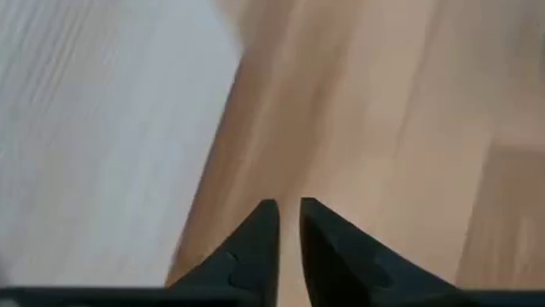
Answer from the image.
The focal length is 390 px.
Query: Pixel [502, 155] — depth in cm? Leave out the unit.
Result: 20.0
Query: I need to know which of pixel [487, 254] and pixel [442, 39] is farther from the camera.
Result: pixel [442, 39]
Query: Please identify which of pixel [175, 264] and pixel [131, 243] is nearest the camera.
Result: pixel [131, 243]
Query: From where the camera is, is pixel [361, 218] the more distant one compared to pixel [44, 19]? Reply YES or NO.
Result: YES
